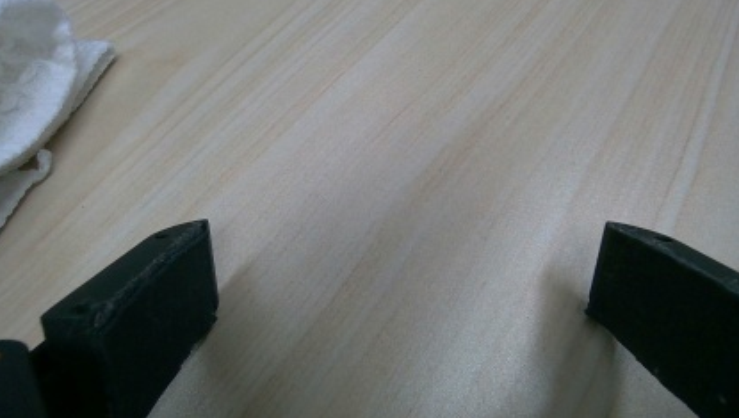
Could you estimate how far the point at (300, 258) is from the camera?
That's 0.102 metres.

Estimate the distance from the camera to the point at (387, 317).
About 0.096 metres from the camera.

What's the distance between the point at (266, 194) and the point at (522, 175)?
About 0.075 metres.

Using depth, how far is the point at (337, 276) from the point at (300, 258)?
Straight line: 0.011 metres.

How much distance separates the camera from the point at (266, 194)?
Depth: 0.111 metres.

Work out how much farther the point at (154, 54) lies from the camera than the point at (244, 235) does.
It's 0.031 metres farther away.

